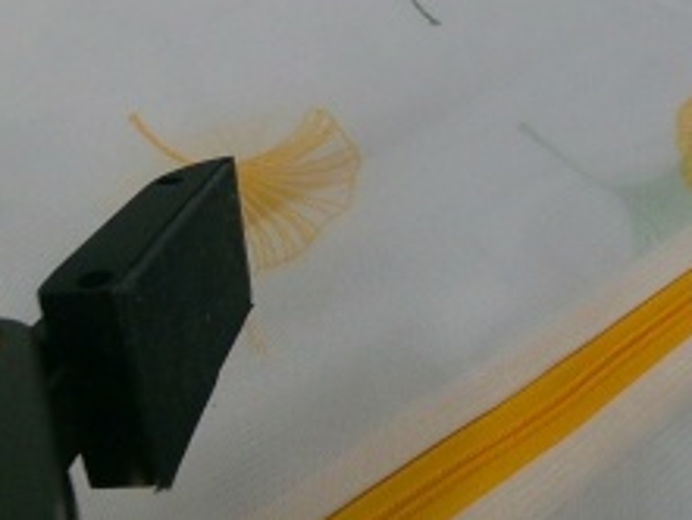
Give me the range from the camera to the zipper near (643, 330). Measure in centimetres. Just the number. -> 13.9
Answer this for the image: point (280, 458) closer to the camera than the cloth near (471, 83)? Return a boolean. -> true
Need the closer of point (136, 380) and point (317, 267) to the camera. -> point (136, 380)
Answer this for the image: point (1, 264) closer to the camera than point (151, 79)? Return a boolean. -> true
